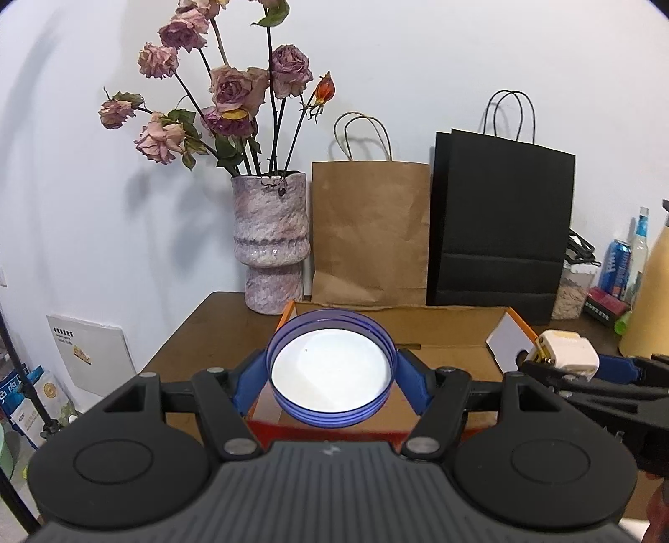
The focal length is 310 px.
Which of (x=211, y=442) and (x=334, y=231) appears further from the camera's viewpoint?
(x=334, y=231)

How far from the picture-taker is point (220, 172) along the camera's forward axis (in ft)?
1.857

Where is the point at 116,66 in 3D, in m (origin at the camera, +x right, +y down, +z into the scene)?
(-0.512, -0.503, 0.470)

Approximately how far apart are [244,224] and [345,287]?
0.679ft

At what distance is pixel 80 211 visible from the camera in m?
0.613

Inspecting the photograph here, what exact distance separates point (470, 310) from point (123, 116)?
2.110 feet

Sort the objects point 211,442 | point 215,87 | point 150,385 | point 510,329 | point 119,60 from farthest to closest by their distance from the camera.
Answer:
point 119,60 → point 510,329 → point 215,87 → point 150,385 → point 211,442

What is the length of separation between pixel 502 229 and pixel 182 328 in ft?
1.832

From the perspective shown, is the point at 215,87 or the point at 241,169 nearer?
the point at 215,87

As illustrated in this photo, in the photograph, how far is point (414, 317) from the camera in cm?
43.2

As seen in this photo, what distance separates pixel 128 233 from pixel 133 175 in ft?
0.466

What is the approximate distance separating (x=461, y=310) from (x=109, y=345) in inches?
36.82

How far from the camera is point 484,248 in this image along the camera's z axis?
46.8 cm

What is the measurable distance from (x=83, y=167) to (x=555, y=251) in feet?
3.494

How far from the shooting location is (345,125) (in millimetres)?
516

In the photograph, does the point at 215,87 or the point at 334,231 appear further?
the point at 334,231

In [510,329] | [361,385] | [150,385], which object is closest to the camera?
[150,385]

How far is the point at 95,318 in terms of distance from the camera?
2.411 feet

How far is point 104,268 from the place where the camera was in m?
0.668

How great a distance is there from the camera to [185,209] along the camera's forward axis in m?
0.598

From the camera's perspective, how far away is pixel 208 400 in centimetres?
7.9

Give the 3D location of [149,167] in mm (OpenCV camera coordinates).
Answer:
(-403, -245, 567)

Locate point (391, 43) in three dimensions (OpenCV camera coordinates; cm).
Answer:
(10.8, -43.4, 44.8)
